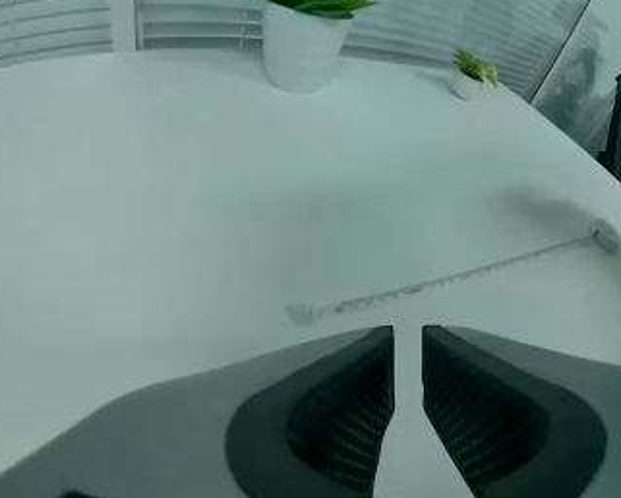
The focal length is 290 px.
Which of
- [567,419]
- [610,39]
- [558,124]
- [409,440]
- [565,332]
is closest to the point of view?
[567,419]

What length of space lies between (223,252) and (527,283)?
0.870 feet

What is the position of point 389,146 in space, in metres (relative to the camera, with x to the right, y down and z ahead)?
(0.089, -0.119, 0.318)

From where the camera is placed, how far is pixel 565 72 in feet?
2.149

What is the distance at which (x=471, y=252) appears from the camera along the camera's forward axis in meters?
0.245

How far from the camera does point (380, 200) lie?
0.266 meters

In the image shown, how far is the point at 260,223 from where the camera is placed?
0.233m

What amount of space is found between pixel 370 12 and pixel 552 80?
794 mm

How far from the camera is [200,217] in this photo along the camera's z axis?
22.7 cm

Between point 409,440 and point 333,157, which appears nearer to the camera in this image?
point 409,440

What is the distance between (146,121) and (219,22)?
0.229 metres

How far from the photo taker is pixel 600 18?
0.463 metres

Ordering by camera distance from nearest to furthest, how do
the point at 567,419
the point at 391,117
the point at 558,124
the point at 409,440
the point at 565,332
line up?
the point at 567,419 → the point at 409,440 → the point at 565,332 → the point at 391,117 → the point at 558,124

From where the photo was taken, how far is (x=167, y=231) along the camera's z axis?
0.216 m

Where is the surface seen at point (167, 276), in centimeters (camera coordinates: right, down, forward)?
(-9.4, 1.9, 19.9)

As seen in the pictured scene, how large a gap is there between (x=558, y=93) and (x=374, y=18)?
904mm

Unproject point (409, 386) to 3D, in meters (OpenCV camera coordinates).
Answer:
(0.058, 0.090, 0.178)

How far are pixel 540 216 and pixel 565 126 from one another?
1.254m

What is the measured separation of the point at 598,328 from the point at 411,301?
211 millimetres

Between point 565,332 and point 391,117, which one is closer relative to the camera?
point 565,332

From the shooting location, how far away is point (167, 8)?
336 mm

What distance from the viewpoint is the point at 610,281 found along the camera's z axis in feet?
0.777

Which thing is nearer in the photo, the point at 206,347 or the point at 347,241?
the point at 206,347
